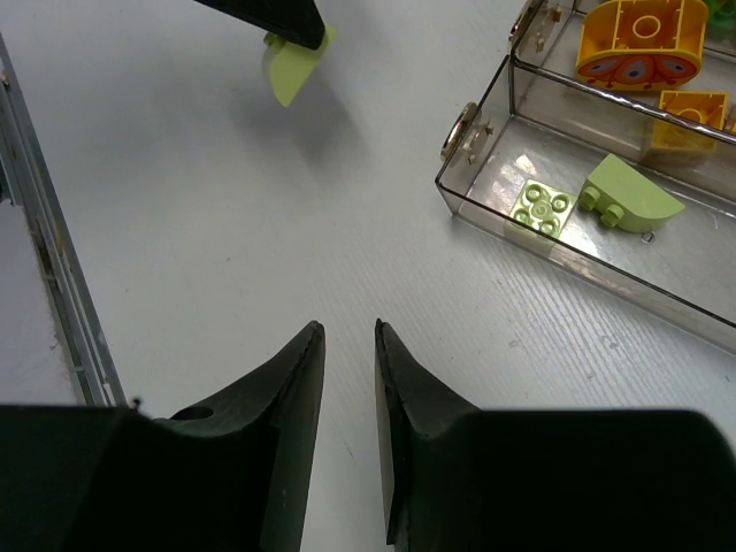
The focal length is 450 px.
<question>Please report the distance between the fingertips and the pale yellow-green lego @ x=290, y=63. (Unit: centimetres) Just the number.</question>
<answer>16.1</answer>
